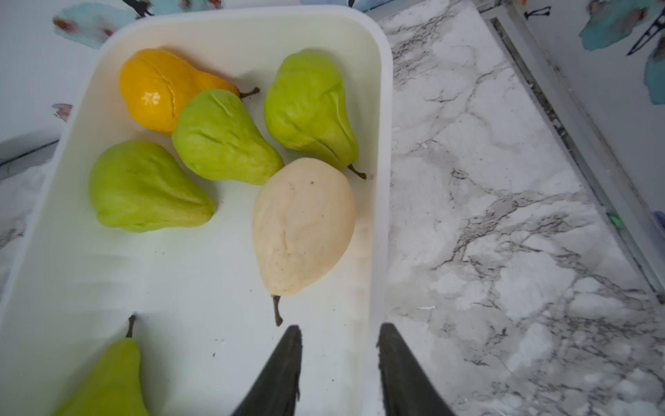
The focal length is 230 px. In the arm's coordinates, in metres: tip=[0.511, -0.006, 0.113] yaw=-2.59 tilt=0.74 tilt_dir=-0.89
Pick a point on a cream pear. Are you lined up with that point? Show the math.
Cream pear: at (303, 227)
Where the gripper would land, going straight down: (349, 308)
Gap right in the image ≈ -0.024 m
Gap up in the image ≈ 0.050 m
Image right, in the arm's axes = (cos(yaw), sin(yaw)) = (cos(-2.59), sin(-2.59)) = (-0.852, -0.524)
Image up, in the arm's axes = (-sin(yaw), cos(yaw)) = (0.524, -0.852)
Move = gap right * image right + gap up * image up = -0.024 * (-0.852, -0.524) + 0.050 * (0.524, -0.852) = (0.047, -0.030) m
Target = tip + move = (0.511, -0.006) + (0.047, -0.030) = (0.558, -0.036) m
Length of the move = sqrt(0.047^2 + (-0.030)^2) = 0.056 m
Lined up (within 0.02 m)? 0.056 >= 0.02, so no
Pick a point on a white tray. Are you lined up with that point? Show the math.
White tray: at (381, 107)
Where the gripper would land, going straight down: (349, 308)
Gap right in the image ≈ 0.025 m
Gap up in the image ≈ 0.119 m
Image right, in the arm's axes = (cos(yaw), sin(yaw)) = (cos(-2.59), sin(-2.59)) = (-0.852, -0.524)
Image up, in the arm's axes = (-sin(yaw), cos(yaw)) = (0.524, -0.852)
Move = gap right * image right + gap up * image up = 0.025 * (-0.852, -0.524) + 0.119 * (0.524, -0.852) = (0.041, -0.114) m
Target = tip + move = (0.511, -0.006) + (0.041, -0.114) = (0.552, -0.120) m
Length of the move = sqrt(0.041^2 + (-0.114)^2) = 0.121 m
Lined up (within 0.02 m)? 0.121 >= 0.02, so no
